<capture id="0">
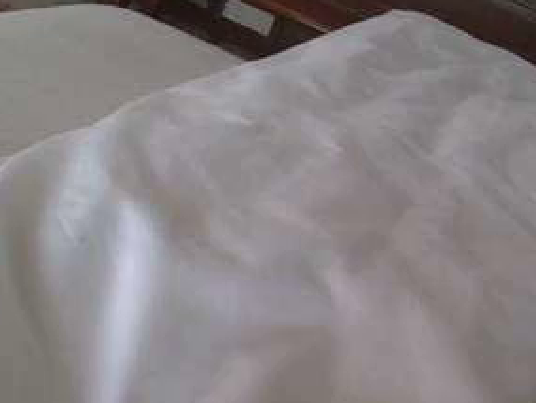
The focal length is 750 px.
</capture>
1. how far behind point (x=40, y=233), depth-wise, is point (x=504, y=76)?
around 79.0 cm
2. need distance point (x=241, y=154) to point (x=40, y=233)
around 16.2 cm
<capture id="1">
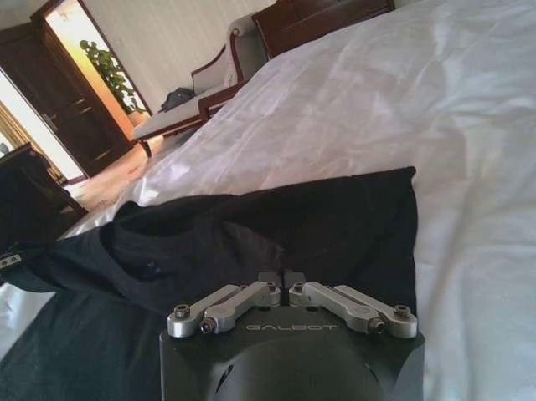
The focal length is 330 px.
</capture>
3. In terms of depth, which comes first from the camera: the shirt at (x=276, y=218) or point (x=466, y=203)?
point (x=466, y=203)
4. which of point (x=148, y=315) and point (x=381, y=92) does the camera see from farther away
point (x=381, y=92)
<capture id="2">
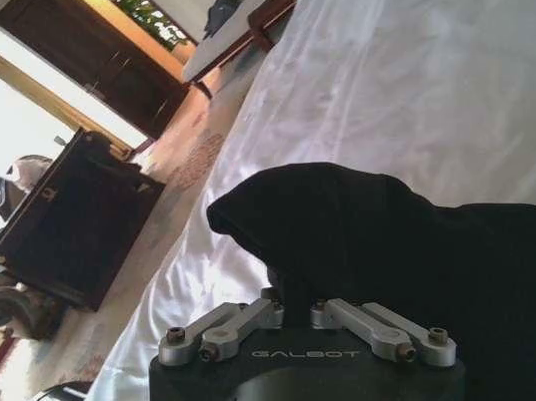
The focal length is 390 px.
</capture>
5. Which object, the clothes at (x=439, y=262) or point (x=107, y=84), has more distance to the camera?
point (x=107, y=84)
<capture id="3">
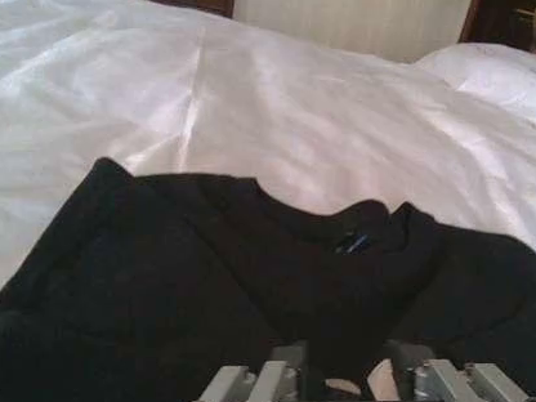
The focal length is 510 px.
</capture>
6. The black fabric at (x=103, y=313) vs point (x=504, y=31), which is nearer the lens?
the black fabric at (x=103, y=313)
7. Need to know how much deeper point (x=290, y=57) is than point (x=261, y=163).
around 51.4 cm
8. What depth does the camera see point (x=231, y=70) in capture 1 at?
around 312.3 cm
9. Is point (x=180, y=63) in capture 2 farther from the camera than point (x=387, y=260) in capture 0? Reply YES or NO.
YES
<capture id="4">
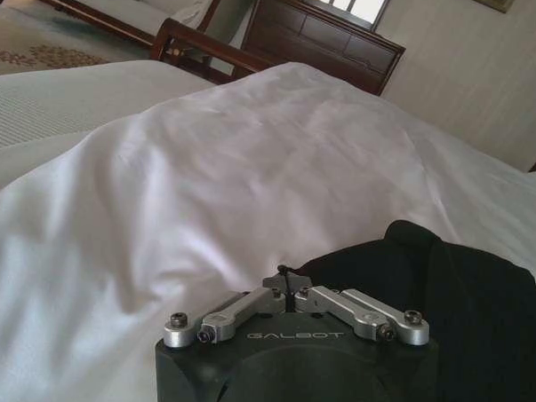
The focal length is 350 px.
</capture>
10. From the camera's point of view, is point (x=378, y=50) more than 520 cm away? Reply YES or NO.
NO
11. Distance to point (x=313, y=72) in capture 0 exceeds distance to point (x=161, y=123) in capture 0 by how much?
around 28.9 cm
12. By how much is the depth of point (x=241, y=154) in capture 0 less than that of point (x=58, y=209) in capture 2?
256.0 cm
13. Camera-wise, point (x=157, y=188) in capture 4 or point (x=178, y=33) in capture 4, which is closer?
point (x=157, y=188) in capture 4
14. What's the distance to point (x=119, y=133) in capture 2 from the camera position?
around 487.9 cm
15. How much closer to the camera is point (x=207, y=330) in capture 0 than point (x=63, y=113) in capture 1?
409.0 cm
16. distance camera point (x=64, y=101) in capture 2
around 462.4 cm
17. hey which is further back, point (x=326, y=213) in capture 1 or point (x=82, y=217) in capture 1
point (x=82, y=217) in capture 1
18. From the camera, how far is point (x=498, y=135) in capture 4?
around 303.3 cm
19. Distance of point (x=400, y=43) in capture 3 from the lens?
around 338.2 cm
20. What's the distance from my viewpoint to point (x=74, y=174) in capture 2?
around 313.9 cm
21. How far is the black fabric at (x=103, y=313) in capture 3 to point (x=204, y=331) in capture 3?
around 5.3 cm
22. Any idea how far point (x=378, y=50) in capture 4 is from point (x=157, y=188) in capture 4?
around 268.6 cm
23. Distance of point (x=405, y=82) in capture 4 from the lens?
around 301.0 cm
